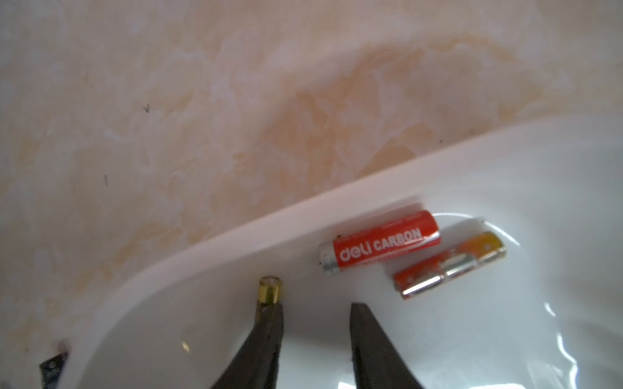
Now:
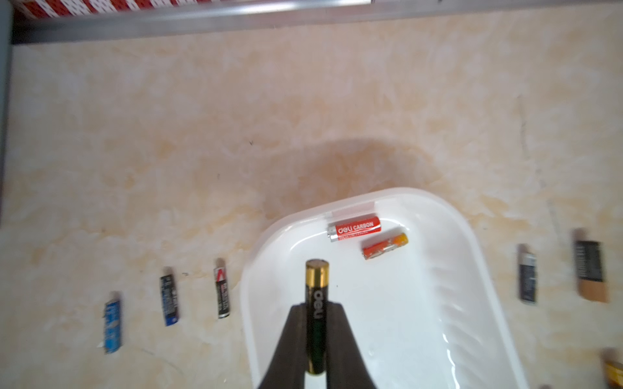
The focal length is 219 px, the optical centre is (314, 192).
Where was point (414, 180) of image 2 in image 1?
[475, 113]
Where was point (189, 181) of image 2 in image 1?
[65, 195]
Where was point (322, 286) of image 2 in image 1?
moved
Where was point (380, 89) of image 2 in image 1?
out of view
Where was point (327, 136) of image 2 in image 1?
[277, 61]
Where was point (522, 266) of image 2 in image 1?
out of view
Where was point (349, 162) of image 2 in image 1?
[326, 105]
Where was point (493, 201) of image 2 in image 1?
out of view
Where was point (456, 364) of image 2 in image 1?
out of view
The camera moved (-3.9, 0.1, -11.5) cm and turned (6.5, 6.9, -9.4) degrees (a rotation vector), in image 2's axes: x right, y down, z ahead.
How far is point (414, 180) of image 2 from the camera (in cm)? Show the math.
In image 1: (475, 113)
Lens distortion: small
Corrected for the turn = (475, 113) rotated by (-6.5, -6.9, 9.4) degrees = (442, 167)
Shift in x = 442 - 414 = 28 px
Pixels from centre = 442 - 314 = 128 px
Depth = (focal length · move right - pixels from centre · move ahead) / shift = (219 · (-3.9) - 128 · (-11.5)) / 28 = (-854.1 - (-1472)) / 28 = 617.9 / 28 = 22.1 cm
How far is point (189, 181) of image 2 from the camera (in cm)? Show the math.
In image 1: (65, 195)
Lens distortion: small
Corrected for the turn = (65, 195) rotated by (-6.5, -6.9, 9.4) degrees = (-3, 172)
Shift in x = -3 - 189 = -192 px
Pixels from centre = -3 - 314 = -317 px
Depth = (focal length · move right - pixels from centre · move ahead) / shift = (219 · (-3.9) - (-317) · (-11.5)) / (-192) = (-854.1 - 3645.5) / (-192) = -4499.6 / (-192) = 23.4 cm
